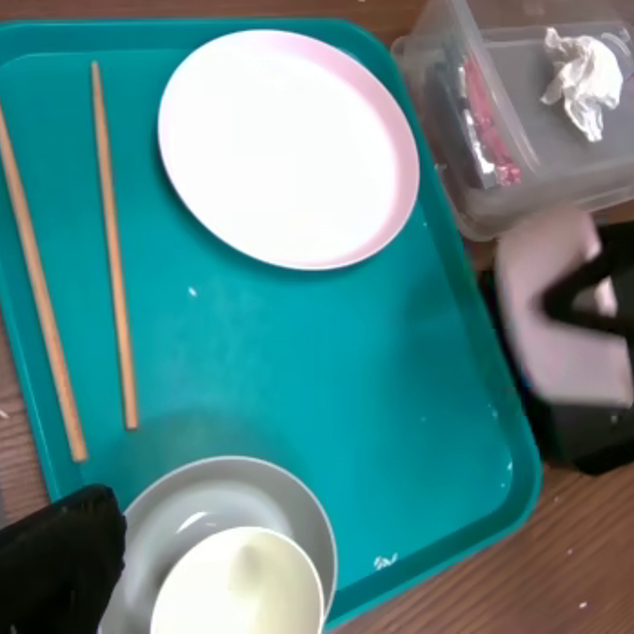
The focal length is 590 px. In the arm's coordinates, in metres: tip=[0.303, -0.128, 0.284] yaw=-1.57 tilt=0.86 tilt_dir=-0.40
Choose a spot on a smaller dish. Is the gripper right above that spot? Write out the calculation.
Smaller dish: at (242, 587)
Going straight down, the gripper lands at: (200, 503)
Error right in the picture ≈ 0.013 m
Error up in the picture ≈ -0.036 m
Picture right, in the arm's axes = (cos(yaw), sin(yaw)) = (cos(-1.57), sin(-1.57)) = (0.001, -1.000)
Picture up, in the arm's axes = (-sin(yaw), cos(yaw)) = (1.000, 0.001)
Move = error right × picture right + error up × picture up = 0.013 × (0.001, -1.000) + (-0.036) × (1.000, 0.001) = (-0.036, -0.013) m
Target = tip + move = (0.303, -0.128) + (-0.036, -0.013) = (0.267, -0.141) m
Length of the move = √((-0.036)² + (-0.013)²) = 0.038 m
Lined up (within 0.02 m)? 0.038 ≥ 0.02, so no
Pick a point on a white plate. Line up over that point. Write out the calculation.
White plate: at (286, 135)
Going straight down, the gripper lands at: (200, 503)
Error right in the picture ≈ 0.031 m
Error up in the picture ≈ 0.256 m
Picture right, in the arm's axes = (cos(yaw), sin(yaw)) = (cos(-1.57), sin(-1.57)) = (0.001, -1.000)
Picture up, in the arm's axes = (-sin(yaw), cos(yaw)) = (1.000, 0.001)
Move = error right × picture right + error up × picture up = 0.031 × (0.001, -1.000) + 0.256 × (1.000, 0.001) = (0.256, -0.031) m
Target = tip + move = (0.303, -0.128) + (0.256, -0.031) = (0.559, -0.159) m
Length of the move = √(0.256² + (-0.031)²) = 0.258 m
Lined up before moving (within 0.02 m)? 0.258 ≥ 0.02, so no
